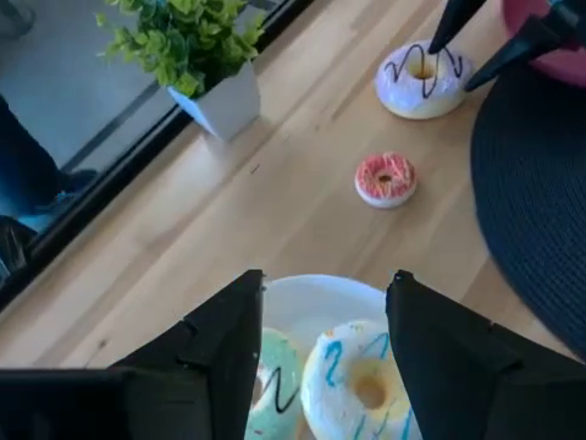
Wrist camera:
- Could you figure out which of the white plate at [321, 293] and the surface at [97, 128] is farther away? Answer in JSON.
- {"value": "surface at [97, 128]"}
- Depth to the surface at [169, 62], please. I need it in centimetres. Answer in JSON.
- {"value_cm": 31.8}
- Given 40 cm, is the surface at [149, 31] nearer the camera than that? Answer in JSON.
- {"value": true}
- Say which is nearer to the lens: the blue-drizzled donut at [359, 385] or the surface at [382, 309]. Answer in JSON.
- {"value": "blue-drizzled donut at [359, 385]"}
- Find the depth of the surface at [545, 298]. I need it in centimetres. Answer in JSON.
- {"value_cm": 27.0}
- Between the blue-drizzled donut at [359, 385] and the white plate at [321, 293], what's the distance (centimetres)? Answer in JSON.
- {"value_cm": 8.0}
